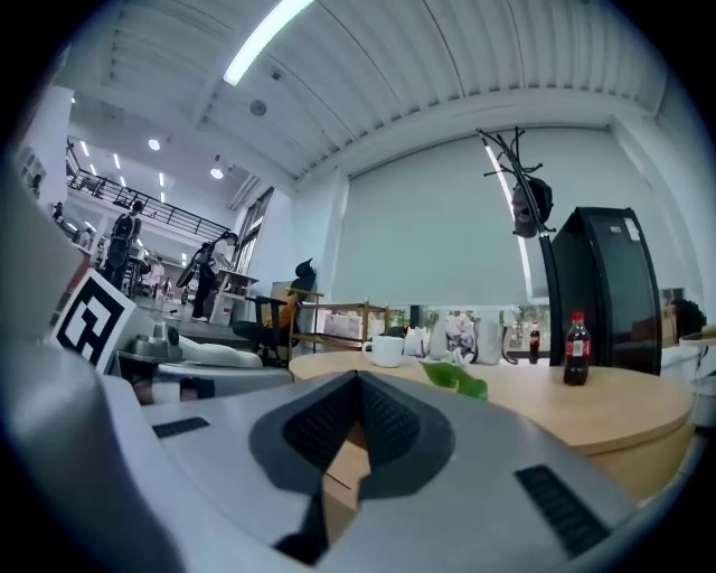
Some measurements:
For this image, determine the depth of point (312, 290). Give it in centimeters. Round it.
176
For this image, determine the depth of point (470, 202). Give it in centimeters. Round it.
122
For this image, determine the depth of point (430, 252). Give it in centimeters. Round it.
135
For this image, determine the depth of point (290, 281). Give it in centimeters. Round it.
208
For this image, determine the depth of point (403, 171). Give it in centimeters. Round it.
173
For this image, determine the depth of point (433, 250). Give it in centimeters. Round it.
134
